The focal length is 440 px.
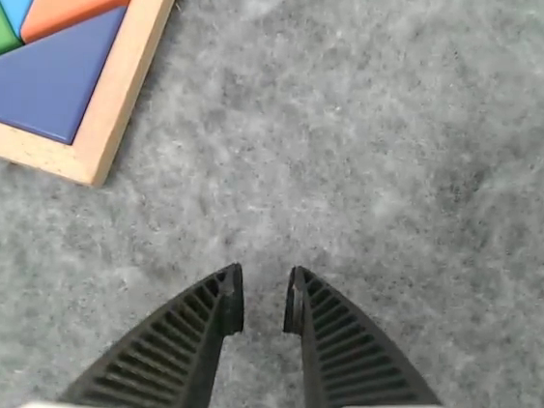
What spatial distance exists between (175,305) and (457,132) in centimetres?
10.6

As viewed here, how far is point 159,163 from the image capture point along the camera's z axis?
0.455ft

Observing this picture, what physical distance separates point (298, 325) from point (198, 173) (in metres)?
0.057

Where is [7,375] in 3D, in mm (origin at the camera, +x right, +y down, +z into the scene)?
(-79, 51, 130)

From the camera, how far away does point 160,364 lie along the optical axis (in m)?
0.091

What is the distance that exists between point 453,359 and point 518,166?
6.6 cm

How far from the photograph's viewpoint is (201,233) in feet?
0.453

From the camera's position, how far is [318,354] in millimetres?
94

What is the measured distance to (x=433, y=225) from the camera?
0.470 ft

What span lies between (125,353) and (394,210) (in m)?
0.092

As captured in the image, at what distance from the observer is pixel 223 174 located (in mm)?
140

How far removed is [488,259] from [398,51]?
75mm

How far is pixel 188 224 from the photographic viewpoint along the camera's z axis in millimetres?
138

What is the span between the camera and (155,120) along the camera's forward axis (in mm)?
141

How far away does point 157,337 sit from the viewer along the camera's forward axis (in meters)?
0.096

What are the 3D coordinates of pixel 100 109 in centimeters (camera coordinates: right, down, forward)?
(-5.2, -2.9, 13.3)

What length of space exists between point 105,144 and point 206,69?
0.134ft

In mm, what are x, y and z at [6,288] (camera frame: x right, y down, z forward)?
(-81, 26, 133)
